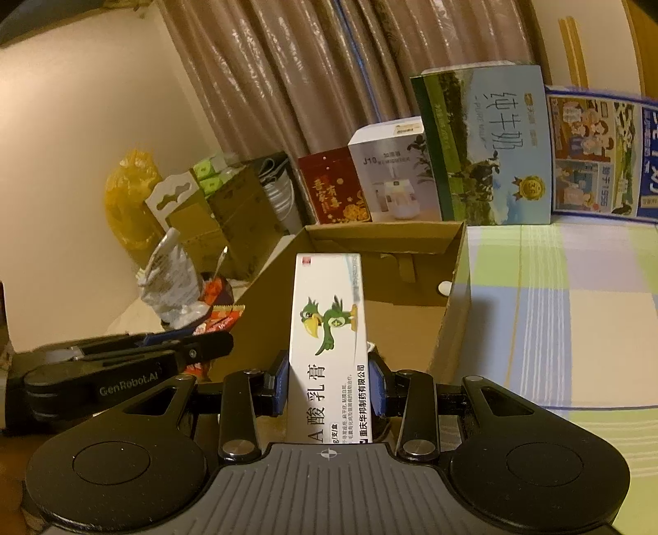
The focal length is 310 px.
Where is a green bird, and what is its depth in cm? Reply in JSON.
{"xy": [334, 318], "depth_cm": 14.3}
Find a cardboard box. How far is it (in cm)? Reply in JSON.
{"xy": [389, 153], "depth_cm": 46.8}
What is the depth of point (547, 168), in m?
0.367
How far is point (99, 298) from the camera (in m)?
1.271
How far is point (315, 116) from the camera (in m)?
1.388
